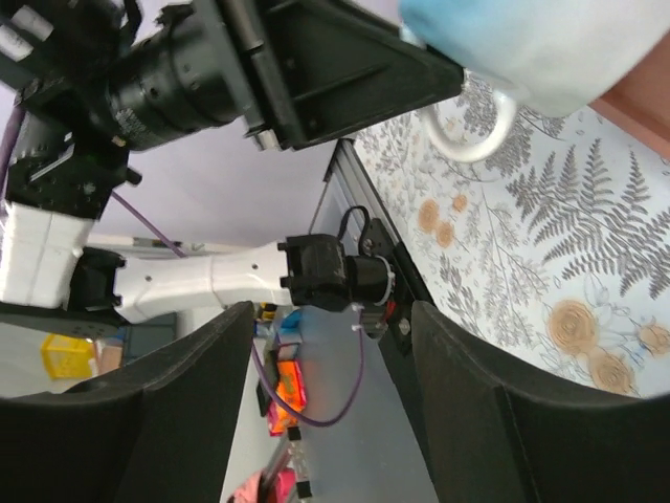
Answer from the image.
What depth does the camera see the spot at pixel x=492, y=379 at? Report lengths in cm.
7.8 cm
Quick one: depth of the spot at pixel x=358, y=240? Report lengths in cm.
62.8 cm
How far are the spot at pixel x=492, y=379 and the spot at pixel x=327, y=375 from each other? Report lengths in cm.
67.5 cm
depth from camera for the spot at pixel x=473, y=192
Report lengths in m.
0.416 m
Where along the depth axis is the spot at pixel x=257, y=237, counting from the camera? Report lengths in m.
0.858 m
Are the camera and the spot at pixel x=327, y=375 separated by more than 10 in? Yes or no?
yes
